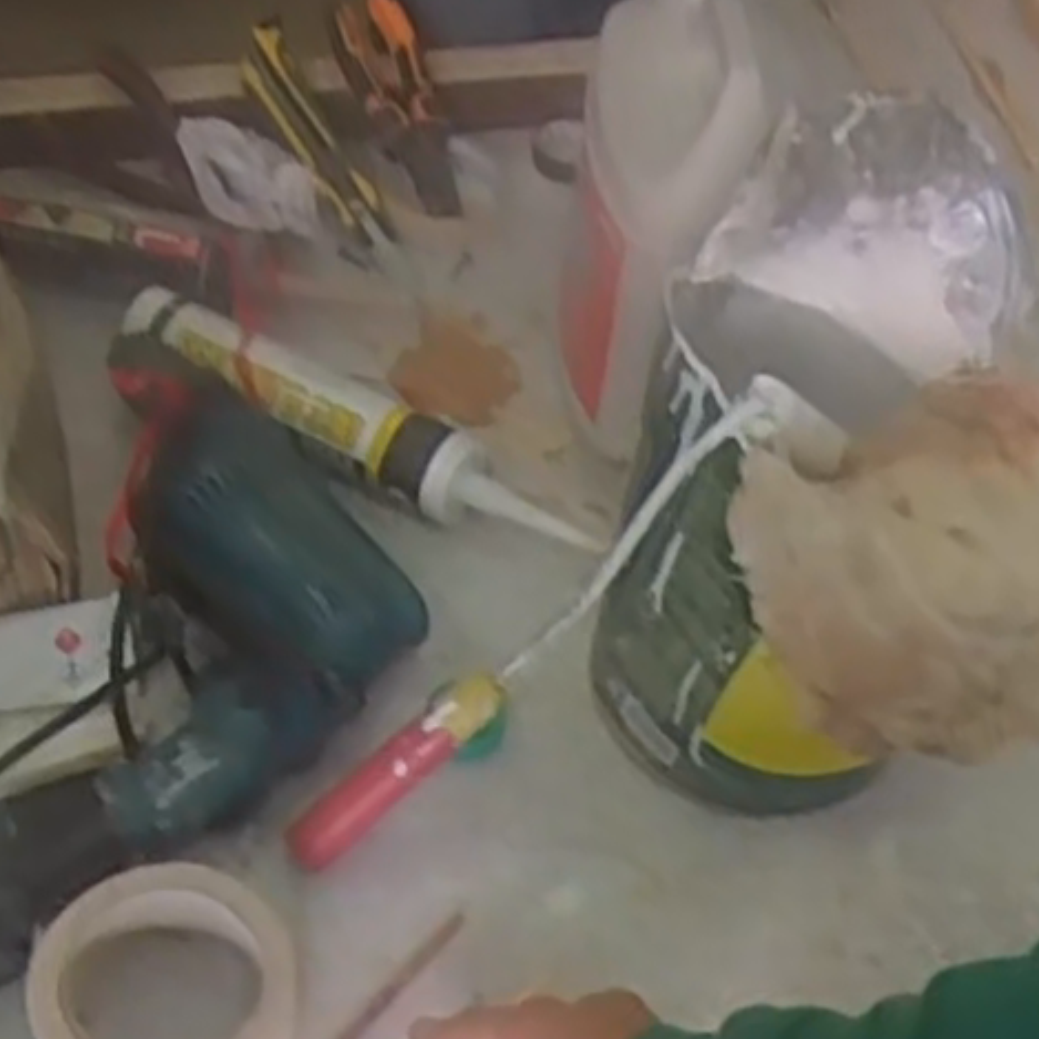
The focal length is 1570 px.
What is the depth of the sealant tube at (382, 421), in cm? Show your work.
Opposite edges: (142, 290), (598, 552)
Physical size ~ 28.2 cm
Apparent size = sqrt((598 - 142)**2 + (552 - 290)**2) = 526 px
Distance = focal length * physical size / apparent size = 1570 * 28.2 / 526 = 84.2 cm
